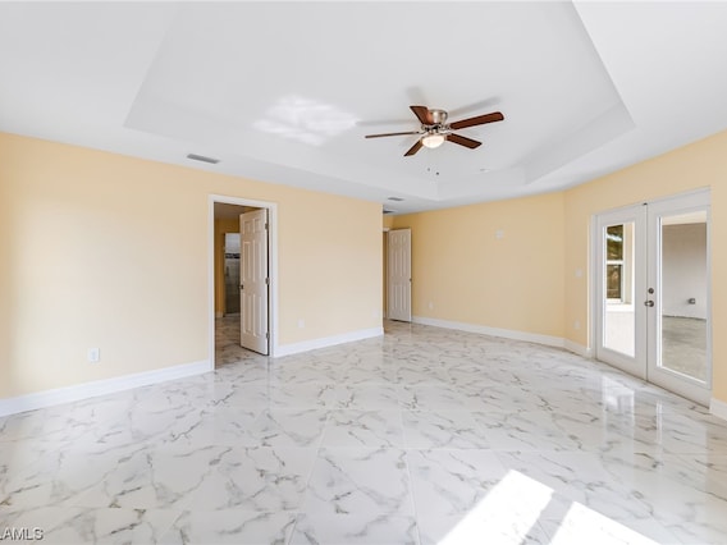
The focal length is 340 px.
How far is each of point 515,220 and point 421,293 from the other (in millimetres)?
2534

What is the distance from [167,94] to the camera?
285 cm

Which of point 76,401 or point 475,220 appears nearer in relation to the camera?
point 76,401

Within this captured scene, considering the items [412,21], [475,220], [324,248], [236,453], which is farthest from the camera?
[475,220]

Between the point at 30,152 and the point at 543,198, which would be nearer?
the point at 30,152

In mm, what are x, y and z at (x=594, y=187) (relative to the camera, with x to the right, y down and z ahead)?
(3179, -1169, 4701)

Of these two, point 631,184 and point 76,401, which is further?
point 631,184

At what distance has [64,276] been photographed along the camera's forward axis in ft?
10.9

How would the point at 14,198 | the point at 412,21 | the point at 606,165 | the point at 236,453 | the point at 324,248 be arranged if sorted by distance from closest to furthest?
the point at 412,21
the point at 236,453
the point at 14,198
the point at 606,165
the point at 324,248

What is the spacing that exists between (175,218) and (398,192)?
10.4 ft

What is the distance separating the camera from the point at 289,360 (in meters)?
4.79

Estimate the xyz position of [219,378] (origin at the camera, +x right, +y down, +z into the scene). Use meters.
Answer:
(-1.67, 1.23, 4.02)

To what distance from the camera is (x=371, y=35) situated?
2086 mm

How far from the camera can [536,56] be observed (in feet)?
7.56

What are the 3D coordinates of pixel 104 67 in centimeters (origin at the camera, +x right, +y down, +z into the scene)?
(-156, -124, 210)

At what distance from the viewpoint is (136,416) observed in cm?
298

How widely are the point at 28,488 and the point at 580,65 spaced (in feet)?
14.5

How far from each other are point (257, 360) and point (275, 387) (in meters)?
1.20

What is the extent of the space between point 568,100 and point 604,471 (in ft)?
9.36

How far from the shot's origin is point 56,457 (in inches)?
92.3

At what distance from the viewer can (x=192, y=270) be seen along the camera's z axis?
4.15m

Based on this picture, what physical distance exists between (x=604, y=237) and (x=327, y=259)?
13.1ft

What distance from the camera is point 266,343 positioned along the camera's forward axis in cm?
501
